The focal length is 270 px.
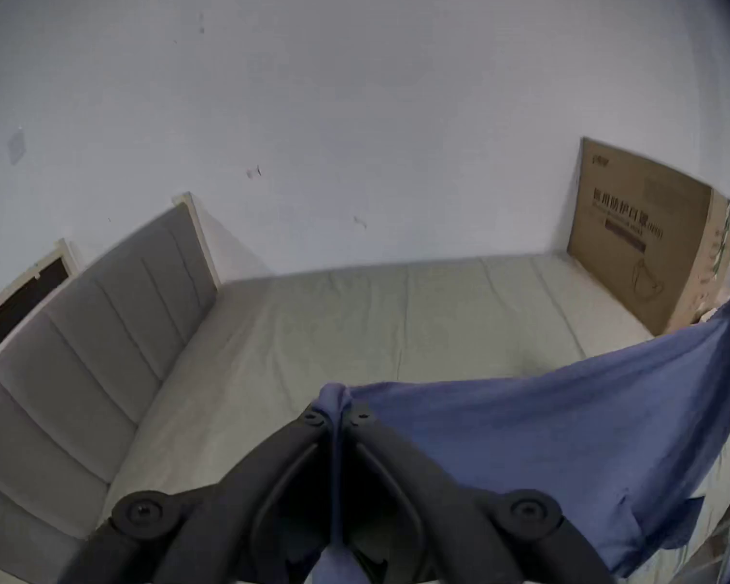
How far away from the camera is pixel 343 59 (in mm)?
617

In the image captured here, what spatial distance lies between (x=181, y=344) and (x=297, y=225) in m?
0.544

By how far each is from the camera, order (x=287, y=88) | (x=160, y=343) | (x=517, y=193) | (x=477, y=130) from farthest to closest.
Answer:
(x=517, y=193), (x=477, y=130), (x=287, y=88), (x=160, y=343)

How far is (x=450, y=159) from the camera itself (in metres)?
0.812

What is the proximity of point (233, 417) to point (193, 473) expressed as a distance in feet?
0.491

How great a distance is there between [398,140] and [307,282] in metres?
0.559

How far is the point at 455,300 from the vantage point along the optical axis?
780 mm

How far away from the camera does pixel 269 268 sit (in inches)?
38.93

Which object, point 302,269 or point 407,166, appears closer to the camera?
point 407,166

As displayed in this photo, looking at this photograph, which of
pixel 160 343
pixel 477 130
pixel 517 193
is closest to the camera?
pixel 160 343

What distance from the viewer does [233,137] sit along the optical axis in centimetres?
71.6

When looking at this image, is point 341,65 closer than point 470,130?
Yes

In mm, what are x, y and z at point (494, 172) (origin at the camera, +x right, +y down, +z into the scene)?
(460, -411, 838)

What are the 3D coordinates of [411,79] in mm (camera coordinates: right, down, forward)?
(157, -636, 664)

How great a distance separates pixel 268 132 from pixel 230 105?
161mm

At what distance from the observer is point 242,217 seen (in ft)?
2.852

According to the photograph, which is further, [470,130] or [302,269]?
[302,269]

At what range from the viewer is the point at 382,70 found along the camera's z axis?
644 mm

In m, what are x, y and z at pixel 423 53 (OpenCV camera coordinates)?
(0.199, -0.712, 0.614)

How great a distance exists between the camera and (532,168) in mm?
829

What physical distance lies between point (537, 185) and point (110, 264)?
1.346 metres

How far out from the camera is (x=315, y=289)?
2.906ft

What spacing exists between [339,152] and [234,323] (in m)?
0.620
